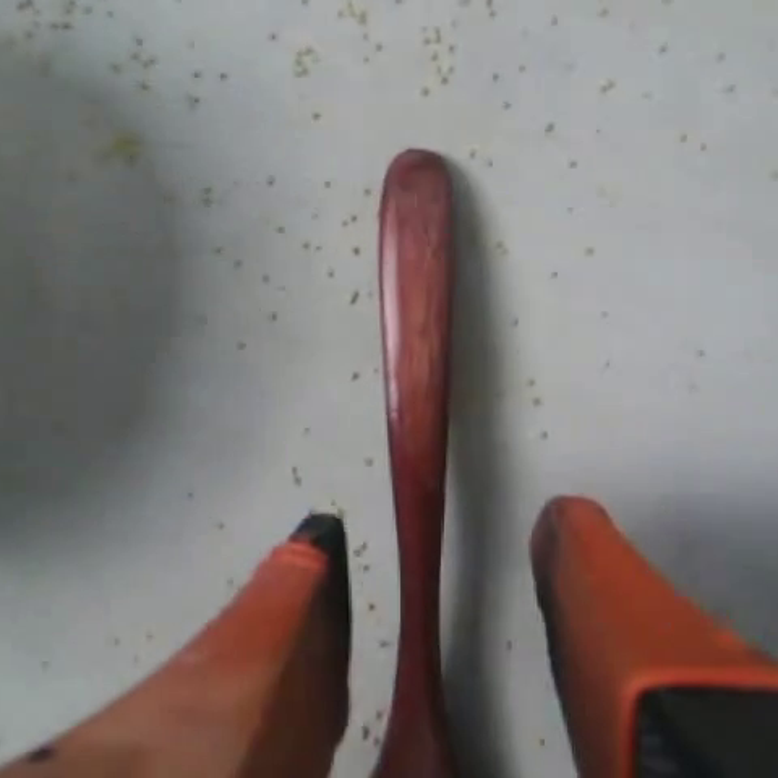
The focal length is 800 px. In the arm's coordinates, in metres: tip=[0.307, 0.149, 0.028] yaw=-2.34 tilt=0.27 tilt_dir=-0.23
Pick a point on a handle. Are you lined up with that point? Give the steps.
Handle: pixel (414, 406)
Where the gripper would land: (472, 497)
Offset right in the picture ≈ -0.010 m
Offset up in the picture ≈ 0.021 m
Picture right, in the arm's axes = (cos(yaw), sin(yaw)) = (cos(-2.34), sin(-2.34)) = (-0.696, -0.718)
Picture up, in the arm's axes = (-sin(yaw), cos(yaw)) = (0.718, -0.696)
Move = offset right × picture right + offset up × picture up = -0.010 × (-0.696, -0.718) + 0.021 × (0.718, -0.696) = (0.022, -0.007) m
Goal = tip + move = (0.307, 0.149) + (0.022, -0.007) = (0.329, 0.142) m
Length of the move = √(0.022² + (-0.007)²) = 0.023 m
Lined up (within 0.02 m)? 0.023 ≥ 0.02, so no
